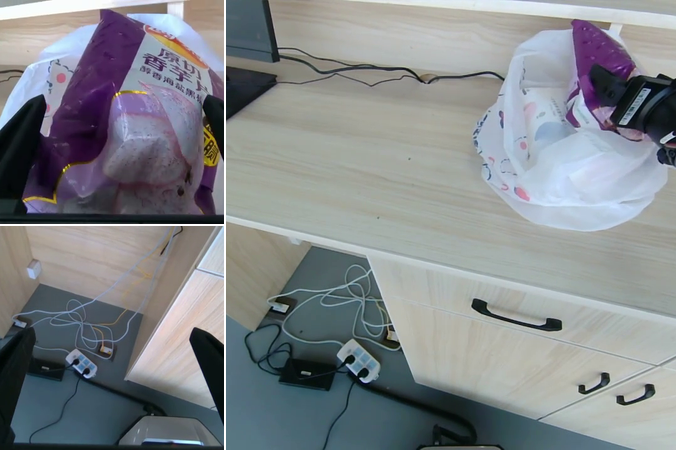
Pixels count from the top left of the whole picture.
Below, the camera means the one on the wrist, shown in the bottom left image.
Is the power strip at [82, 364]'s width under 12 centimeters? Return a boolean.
true
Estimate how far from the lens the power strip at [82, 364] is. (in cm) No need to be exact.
Roughly 109 centimeters.
